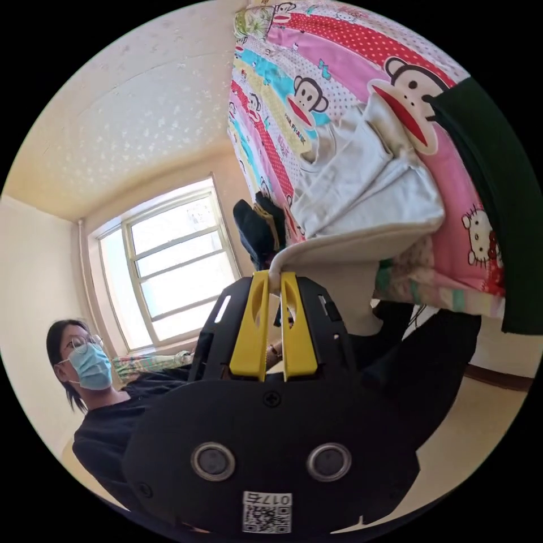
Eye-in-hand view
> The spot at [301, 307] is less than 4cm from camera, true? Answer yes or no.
no
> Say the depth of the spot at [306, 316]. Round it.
I'd say 8cm.
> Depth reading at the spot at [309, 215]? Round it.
Around 48cm.
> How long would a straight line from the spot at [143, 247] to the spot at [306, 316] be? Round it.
Just about 212cm.
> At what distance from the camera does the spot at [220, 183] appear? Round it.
144cm or so.
